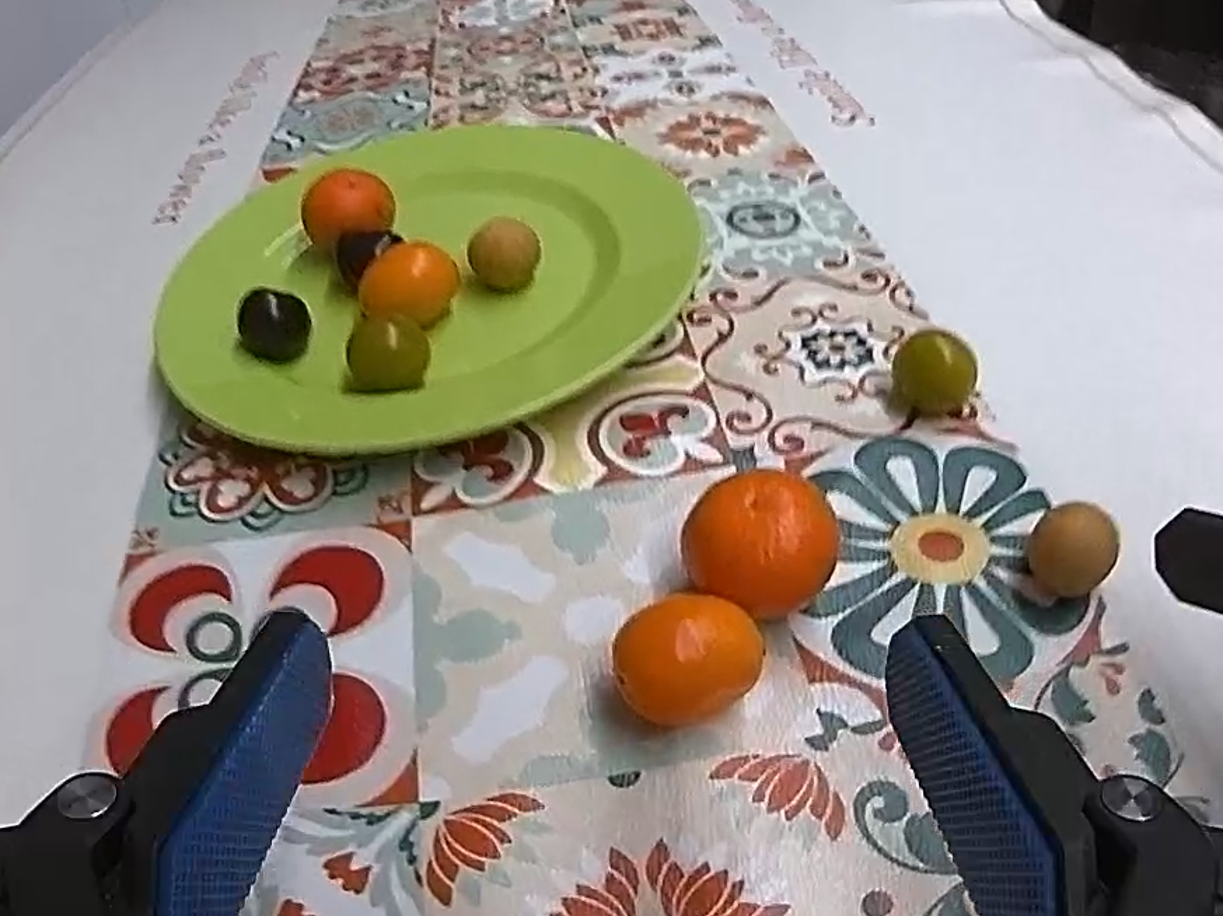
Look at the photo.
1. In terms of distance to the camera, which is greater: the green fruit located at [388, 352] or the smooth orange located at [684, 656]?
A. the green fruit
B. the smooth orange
A
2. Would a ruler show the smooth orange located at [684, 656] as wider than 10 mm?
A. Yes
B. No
A
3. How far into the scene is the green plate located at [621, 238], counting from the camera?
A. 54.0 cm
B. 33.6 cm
B
